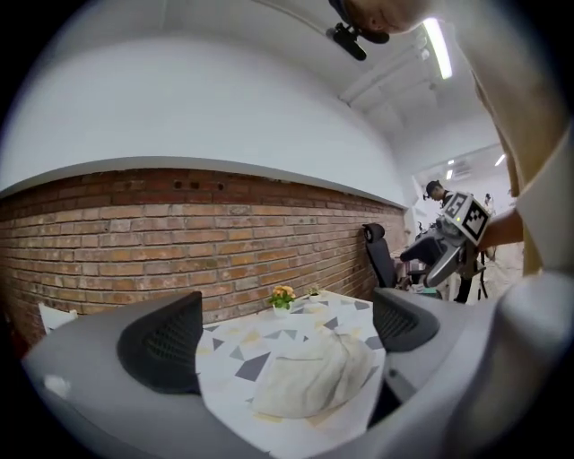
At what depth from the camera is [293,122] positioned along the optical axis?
70.4 cm

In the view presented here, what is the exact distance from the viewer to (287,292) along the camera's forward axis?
0.514 meters

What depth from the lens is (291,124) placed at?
2.277 ft

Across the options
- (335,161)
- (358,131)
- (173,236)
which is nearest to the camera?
(173,236)

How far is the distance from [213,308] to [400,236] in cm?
255.7

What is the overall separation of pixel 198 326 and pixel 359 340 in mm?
444

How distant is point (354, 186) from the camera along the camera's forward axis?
0.944 m

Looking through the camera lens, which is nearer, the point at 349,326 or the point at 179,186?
the point at 349,326

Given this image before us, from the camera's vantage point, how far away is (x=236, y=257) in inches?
22.64

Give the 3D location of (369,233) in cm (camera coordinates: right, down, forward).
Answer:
(70.9, 4.6, 108.6)

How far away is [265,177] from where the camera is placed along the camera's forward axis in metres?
0.712

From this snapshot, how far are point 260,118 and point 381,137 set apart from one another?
2453mm

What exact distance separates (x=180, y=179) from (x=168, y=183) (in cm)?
5.8

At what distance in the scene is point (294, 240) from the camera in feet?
2.467

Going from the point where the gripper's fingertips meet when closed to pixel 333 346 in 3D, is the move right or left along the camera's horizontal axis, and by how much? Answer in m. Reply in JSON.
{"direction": "right", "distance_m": 0.122}

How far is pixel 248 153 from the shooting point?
52.5 centimetres

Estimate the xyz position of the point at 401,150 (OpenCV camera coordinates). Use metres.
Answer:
(2.240, -1.563, 1.982)

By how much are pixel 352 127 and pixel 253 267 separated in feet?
5.441

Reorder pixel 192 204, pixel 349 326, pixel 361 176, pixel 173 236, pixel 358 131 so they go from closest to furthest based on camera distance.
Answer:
pixel 349 326 < pixel 173 236 < pixel 192 204 < pixel 361 176 < pixel 358 131

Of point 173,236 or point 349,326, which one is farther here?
point 173,236

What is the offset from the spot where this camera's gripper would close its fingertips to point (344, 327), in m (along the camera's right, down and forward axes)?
(0.188, 0.296, 0.278)

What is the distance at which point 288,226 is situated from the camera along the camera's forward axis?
745 millimetres

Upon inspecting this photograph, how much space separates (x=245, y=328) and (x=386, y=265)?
1.097 m

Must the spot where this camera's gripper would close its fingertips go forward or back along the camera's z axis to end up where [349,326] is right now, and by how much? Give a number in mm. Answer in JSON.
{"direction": "forward", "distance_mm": 277}

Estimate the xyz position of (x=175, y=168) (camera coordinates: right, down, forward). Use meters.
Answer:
(-0.516, -0.271, 0.474)

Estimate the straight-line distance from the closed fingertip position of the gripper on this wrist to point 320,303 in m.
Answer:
0.615

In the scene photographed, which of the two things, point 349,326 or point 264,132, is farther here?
point 264,132
